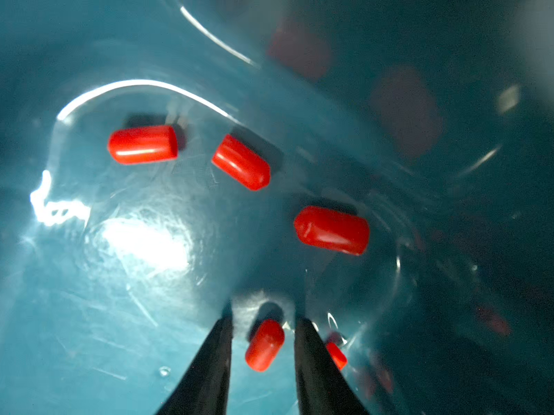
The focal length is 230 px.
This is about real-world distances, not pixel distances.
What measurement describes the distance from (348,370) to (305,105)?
10.5cm

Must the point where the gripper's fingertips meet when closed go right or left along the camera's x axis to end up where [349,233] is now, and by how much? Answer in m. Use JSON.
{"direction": "right", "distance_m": 0.030}

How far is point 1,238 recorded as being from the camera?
0.073 meters

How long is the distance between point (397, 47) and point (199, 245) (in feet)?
0.281

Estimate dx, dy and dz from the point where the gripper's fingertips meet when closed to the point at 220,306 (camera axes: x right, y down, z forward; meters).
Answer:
(-0.016, -0.012, -0.003)

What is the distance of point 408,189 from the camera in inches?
3.38

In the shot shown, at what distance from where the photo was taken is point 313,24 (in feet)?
0.217

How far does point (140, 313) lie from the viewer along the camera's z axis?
0.295 ft

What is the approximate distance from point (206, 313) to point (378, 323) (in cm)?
7.1

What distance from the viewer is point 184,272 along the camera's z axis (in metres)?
0.086

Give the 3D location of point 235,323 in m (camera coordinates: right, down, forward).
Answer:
(-0.017, 0.045, 0.096)

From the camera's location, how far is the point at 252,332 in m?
0.099

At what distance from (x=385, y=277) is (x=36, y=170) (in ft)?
0.419

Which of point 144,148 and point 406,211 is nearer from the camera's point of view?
point 144,148

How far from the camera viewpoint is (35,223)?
0.074 metres

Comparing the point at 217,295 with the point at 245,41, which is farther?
the point at 217,295

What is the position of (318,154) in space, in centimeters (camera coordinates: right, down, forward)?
(1.3, -1.6, 7.8)

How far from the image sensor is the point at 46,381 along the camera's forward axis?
96 mm

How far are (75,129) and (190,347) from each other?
8.8cm

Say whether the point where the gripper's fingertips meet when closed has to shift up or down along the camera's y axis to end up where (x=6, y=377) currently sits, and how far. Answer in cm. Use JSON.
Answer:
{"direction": "down", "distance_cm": 2.0}

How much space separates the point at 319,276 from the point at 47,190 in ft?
0.325

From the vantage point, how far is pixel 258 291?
92mm

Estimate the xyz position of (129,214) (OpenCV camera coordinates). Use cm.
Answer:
(-5.1, 0.2, 7.6)

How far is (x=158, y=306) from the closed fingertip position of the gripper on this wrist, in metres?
0.043

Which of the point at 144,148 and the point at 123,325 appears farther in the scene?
the point at 123,325
